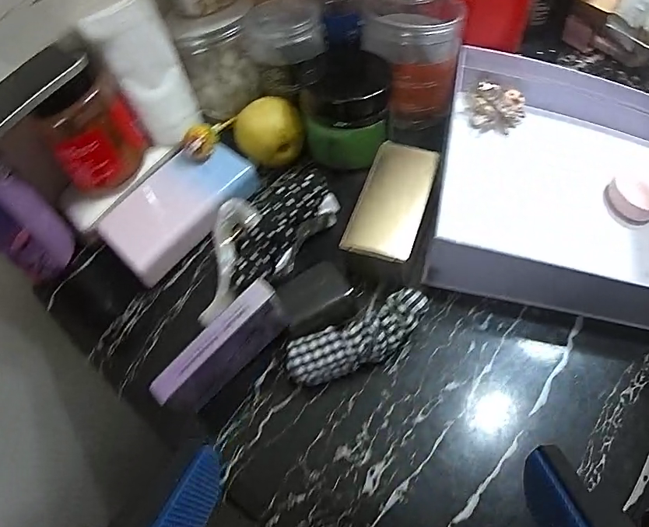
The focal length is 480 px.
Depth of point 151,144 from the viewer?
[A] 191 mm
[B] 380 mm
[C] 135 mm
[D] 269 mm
B
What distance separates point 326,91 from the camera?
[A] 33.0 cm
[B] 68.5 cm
A
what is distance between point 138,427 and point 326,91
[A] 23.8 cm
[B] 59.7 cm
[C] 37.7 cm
B
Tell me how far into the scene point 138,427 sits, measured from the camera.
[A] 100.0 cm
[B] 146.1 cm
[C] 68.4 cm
C
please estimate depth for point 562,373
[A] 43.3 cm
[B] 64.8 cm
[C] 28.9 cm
C
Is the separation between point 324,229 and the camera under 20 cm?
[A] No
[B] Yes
A
